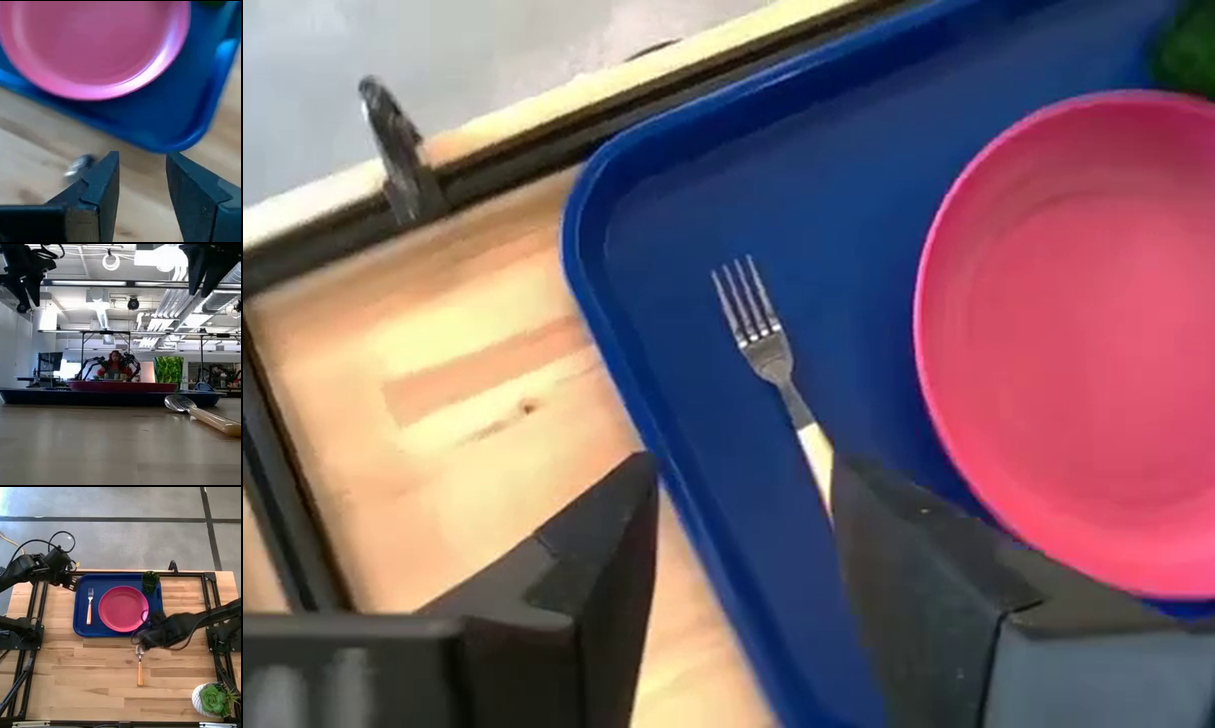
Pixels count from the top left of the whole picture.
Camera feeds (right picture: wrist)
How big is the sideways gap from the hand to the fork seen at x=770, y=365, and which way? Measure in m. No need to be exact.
0.03 meters to the right
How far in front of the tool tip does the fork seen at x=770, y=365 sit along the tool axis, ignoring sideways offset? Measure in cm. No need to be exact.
23 centimeters
